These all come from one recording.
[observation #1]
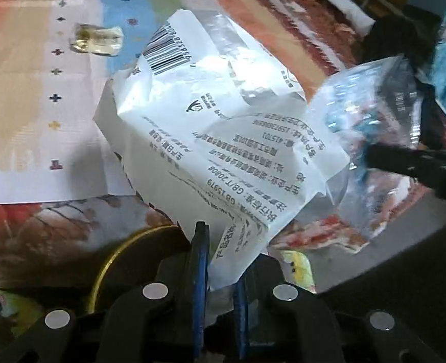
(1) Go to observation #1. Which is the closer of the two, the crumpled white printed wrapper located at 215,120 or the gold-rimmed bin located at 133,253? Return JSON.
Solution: {"result": "crumpled white printed wrapper"}
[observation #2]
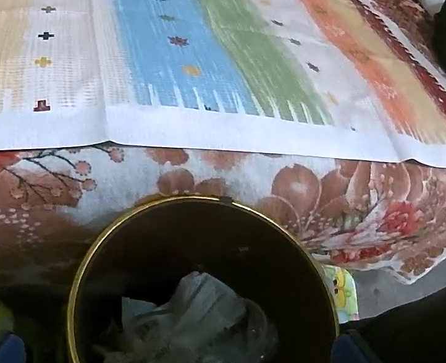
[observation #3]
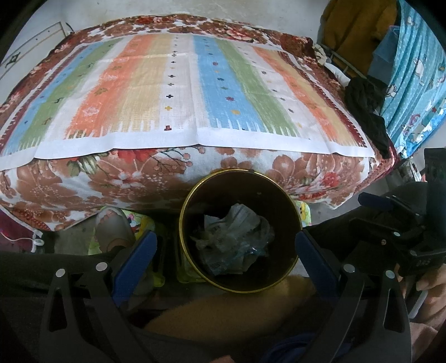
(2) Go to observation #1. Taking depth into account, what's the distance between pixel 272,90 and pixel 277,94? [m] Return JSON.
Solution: {"result_m": 0.004}
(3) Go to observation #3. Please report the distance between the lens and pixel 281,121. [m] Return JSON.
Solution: {"result_m": 0.389}
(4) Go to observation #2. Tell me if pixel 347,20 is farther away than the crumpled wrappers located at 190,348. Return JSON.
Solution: {"result": true}
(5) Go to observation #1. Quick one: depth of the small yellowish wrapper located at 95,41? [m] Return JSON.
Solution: {"result_m": 0.432}
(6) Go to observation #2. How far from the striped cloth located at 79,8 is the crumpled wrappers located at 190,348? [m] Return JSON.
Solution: {"result_m": 0.410}
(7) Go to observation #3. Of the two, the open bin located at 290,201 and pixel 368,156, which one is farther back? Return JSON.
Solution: {"result": "pixel 368,156"}
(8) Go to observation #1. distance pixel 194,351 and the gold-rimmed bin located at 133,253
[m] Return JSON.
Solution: {"result_m": 0.326}
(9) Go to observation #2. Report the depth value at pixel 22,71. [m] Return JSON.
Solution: {"result_m": 0.299}
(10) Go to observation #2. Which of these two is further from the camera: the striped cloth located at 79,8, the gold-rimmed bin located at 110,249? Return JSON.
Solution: {"result": "striped cloth"}
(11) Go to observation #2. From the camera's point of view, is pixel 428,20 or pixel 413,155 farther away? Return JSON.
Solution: {"result": "pixel 428,20"}
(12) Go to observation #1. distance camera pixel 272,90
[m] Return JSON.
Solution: {"result_m": 0.150}
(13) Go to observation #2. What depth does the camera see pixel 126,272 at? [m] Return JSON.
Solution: {"result_m": 0.411}
